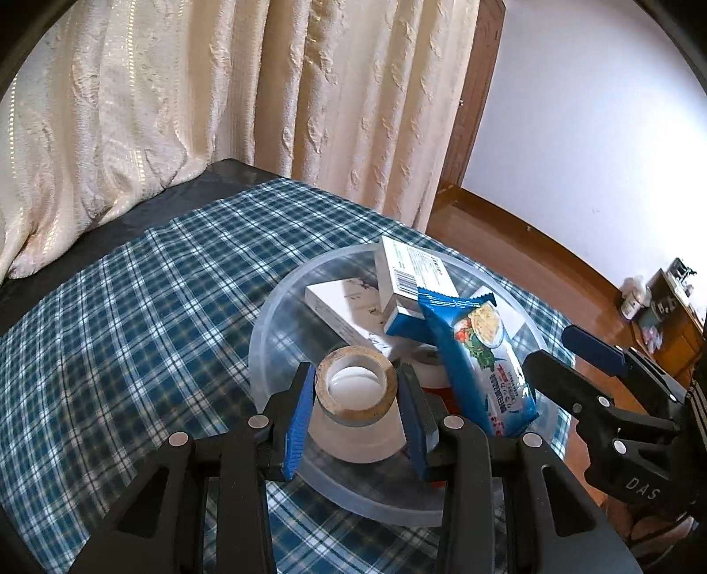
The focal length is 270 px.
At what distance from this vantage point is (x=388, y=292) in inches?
7.10

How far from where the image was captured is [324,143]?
69.5 cm

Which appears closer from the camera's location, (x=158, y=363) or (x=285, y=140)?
(x=158, y=363)

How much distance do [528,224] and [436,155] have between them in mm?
1534

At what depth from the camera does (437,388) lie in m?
0.160

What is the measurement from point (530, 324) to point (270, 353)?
213 millimetres

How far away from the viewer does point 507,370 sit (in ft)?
0.462

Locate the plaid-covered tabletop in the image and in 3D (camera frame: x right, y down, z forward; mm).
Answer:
[132,309], at (-207, 9, 192)

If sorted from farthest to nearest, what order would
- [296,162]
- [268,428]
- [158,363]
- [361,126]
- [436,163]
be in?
[436,163], [361,126], [296,162], [158,363], [268,428]

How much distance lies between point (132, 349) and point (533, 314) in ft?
1.288

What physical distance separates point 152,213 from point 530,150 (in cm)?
252.2

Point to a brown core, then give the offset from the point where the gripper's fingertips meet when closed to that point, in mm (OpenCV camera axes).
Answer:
(357, 389), offset (2, 6, -12)

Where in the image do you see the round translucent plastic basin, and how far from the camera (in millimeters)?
(264, 335), 162 millimeters

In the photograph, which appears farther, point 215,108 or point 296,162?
point 296,162

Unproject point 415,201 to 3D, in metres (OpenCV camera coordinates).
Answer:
(0.290, -0.466, 1.220)

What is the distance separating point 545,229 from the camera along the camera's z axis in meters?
1.970

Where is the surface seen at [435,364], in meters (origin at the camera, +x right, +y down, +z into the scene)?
(0.053, 0.043, 0.170)

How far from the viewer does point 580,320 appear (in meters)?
1.490

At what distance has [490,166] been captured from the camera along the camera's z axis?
199.2 cm

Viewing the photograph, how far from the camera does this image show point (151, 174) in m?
0.316
